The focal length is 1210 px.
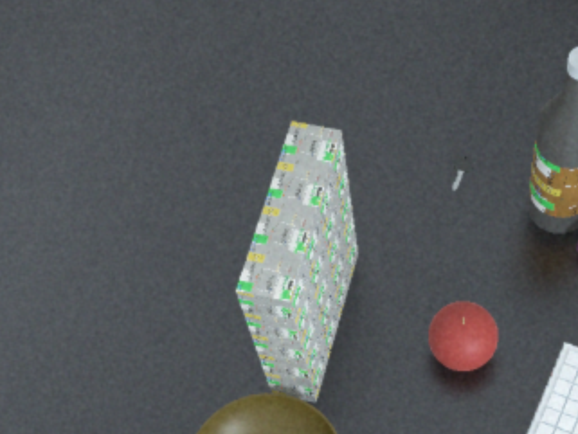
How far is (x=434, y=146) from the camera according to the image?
1.541m

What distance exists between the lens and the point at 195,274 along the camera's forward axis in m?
1.490

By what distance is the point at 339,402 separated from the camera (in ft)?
4.548

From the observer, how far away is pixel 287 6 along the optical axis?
5.505 feet

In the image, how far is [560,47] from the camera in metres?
1.595

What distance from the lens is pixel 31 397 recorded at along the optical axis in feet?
4.707

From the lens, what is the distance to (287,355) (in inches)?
50.40
